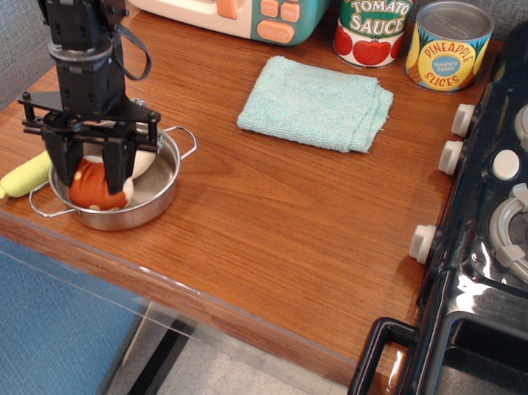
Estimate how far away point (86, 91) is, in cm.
38.5
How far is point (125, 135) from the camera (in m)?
0.402
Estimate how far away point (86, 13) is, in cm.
35.3
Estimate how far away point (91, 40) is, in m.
0.364
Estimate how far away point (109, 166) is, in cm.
41.3
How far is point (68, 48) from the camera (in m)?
0.369
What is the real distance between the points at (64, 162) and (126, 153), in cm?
4.9
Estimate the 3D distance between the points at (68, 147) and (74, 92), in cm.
5.3
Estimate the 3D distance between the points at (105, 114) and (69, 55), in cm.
4.9
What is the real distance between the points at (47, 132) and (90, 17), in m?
0.095
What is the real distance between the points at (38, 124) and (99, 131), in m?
0.046
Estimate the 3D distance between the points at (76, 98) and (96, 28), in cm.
5.1
